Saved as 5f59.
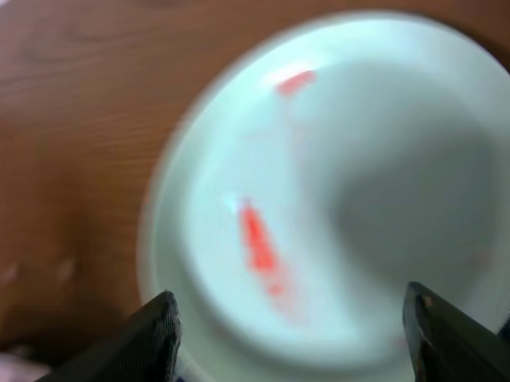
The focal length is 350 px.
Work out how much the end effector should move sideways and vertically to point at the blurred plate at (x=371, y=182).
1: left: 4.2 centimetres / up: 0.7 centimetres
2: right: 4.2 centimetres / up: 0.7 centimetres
2

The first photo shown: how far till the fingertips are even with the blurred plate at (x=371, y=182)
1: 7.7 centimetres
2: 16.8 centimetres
1

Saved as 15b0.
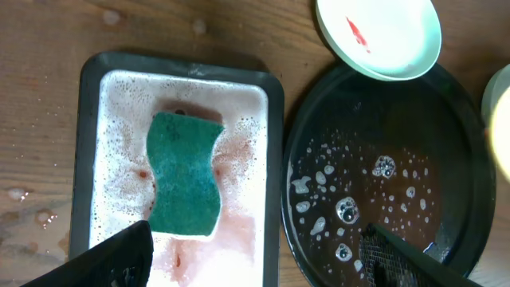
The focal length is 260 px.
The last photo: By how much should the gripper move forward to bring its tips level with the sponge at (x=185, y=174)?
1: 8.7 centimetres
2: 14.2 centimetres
2

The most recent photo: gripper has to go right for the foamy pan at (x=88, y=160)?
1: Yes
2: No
2

